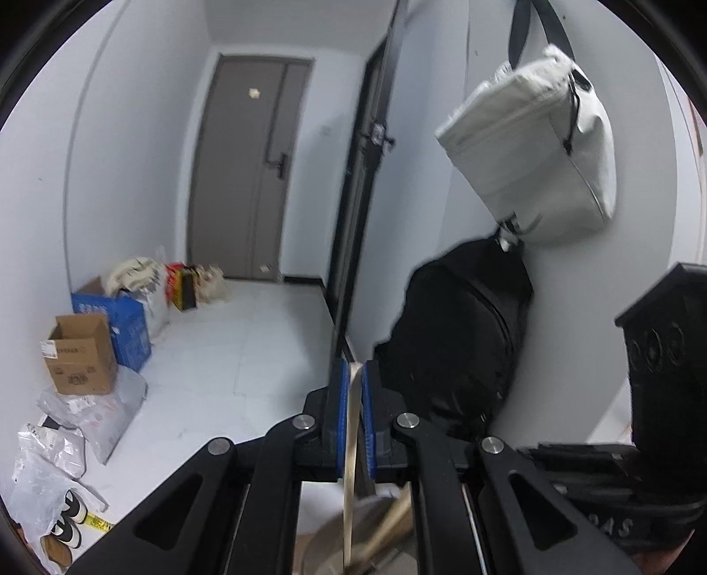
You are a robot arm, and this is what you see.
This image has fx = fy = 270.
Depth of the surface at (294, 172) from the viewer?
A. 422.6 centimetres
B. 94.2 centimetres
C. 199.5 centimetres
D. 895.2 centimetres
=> C
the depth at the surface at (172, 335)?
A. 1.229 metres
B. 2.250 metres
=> A
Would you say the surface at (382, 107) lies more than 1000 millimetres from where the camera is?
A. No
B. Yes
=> A
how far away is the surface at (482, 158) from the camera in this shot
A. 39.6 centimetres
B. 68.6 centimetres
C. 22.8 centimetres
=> C
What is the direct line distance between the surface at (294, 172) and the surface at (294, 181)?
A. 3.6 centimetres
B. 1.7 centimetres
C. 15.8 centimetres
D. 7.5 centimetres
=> D
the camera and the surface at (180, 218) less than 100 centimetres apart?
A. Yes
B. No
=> B
